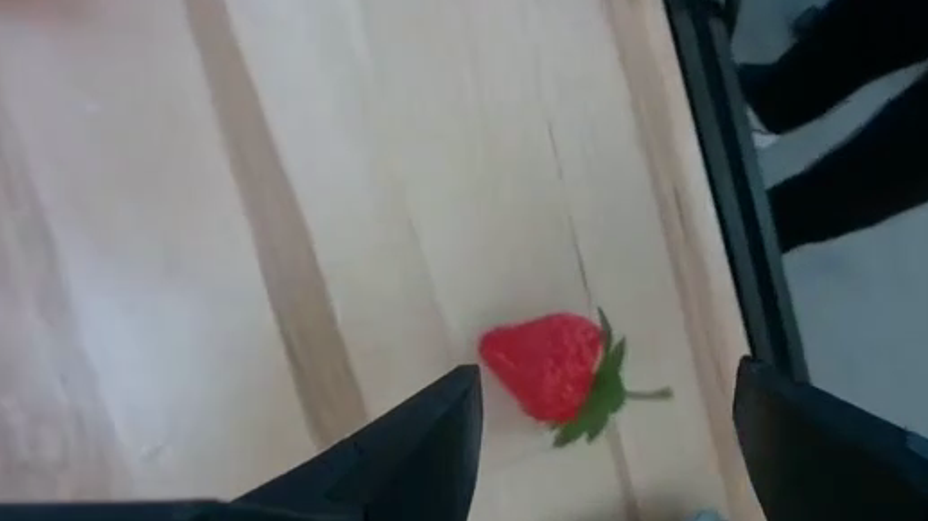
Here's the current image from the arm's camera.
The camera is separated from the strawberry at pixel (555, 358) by 0.164 m.
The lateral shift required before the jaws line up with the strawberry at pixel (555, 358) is 0.009 m to the left.
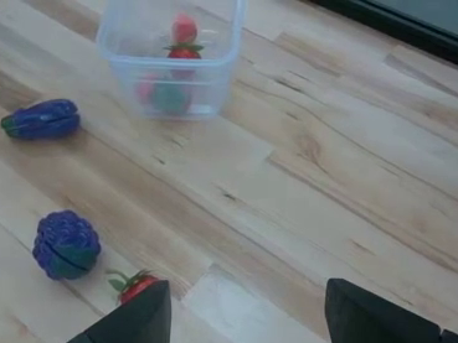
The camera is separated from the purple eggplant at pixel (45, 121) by 0.381 m.
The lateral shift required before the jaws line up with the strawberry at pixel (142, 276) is 0.063 m to the left.
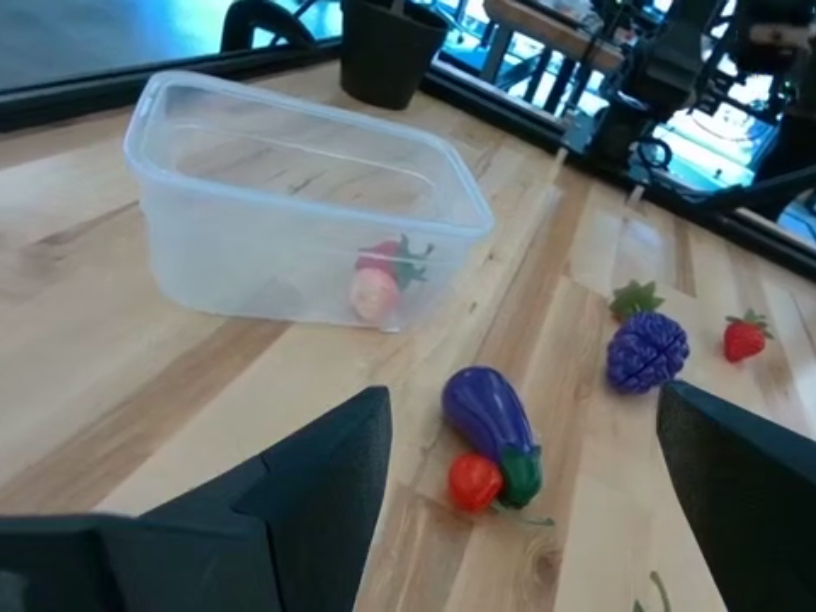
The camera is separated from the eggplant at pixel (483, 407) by 0.274 m.
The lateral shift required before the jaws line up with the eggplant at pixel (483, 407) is 0.004 m to the left.
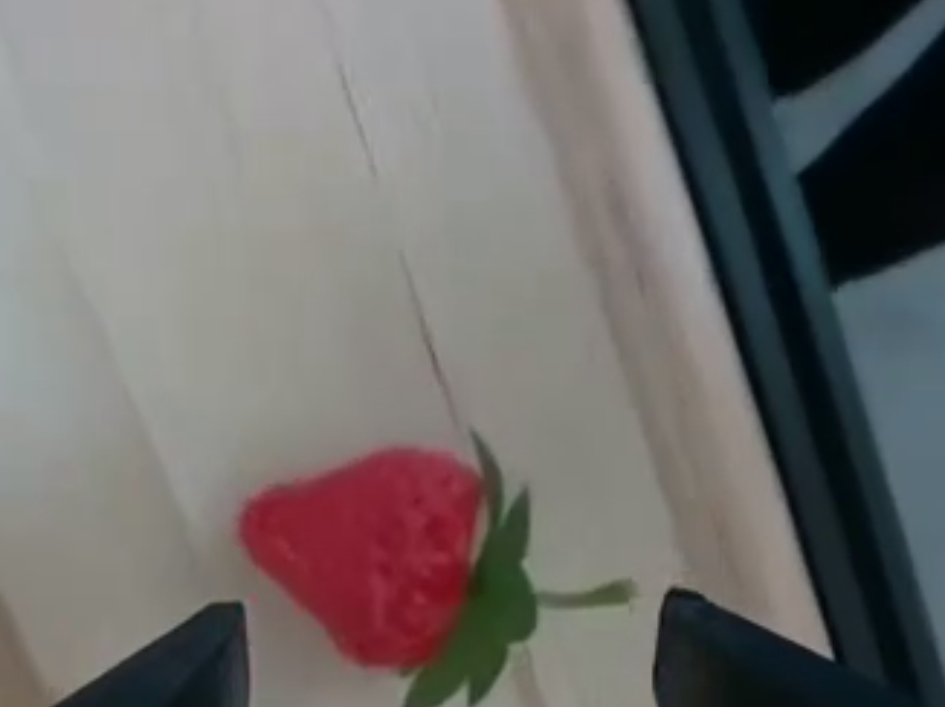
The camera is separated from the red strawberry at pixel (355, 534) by 0.136 m.
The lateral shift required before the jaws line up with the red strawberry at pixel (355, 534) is 0.011 m to the left.
